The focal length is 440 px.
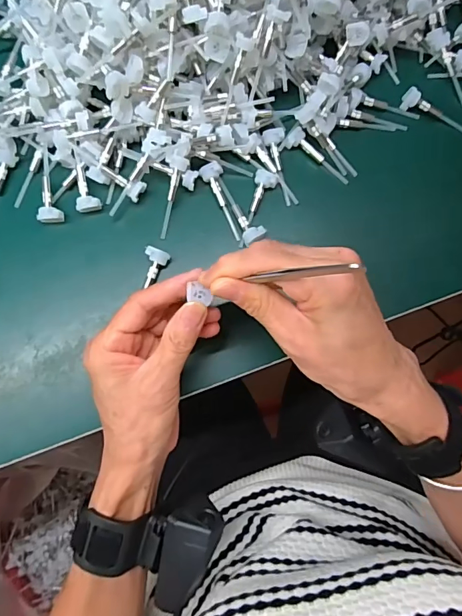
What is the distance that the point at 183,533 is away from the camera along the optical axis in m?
0.283

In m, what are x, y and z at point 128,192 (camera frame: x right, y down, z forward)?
(-0.081, -0.092, 0.346)

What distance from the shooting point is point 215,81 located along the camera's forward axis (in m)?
0.346

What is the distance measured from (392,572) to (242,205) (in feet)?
0.885

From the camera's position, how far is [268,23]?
316mm

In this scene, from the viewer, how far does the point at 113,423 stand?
0.896 feet

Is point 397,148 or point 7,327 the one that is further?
point 397,148

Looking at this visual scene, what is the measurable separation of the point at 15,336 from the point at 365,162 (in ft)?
1.041

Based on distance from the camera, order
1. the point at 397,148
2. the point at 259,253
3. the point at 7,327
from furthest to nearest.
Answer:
1. the point at 397,148
2. the point at 7,327
3. the point at 259,253

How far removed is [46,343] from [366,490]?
0.311m

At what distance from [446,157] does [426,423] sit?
9.71 inches

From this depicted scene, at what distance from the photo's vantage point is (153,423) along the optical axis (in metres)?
0.270

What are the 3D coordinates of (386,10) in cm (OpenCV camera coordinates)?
(13.7, -26.2, 36.4)

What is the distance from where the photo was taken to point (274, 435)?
1.879ft

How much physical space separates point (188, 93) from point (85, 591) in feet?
1.175

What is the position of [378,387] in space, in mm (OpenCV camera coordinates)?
(82, 43, 243)

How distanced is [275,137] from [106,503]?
0.977 feet

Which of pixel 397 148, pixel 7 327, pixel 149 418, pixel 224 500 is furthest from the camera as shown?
pixel 224 500

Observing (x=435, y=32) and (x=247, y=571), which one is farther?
(x=435, y=32)

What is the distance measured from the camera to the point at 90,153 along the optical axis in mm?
346

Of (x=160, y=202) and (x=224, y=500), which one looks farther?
(x=224, y=500)

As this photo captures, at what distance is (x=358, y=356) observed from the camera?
23.4cm

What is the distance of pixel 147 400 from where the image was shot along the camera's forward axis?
26.6 centimetres
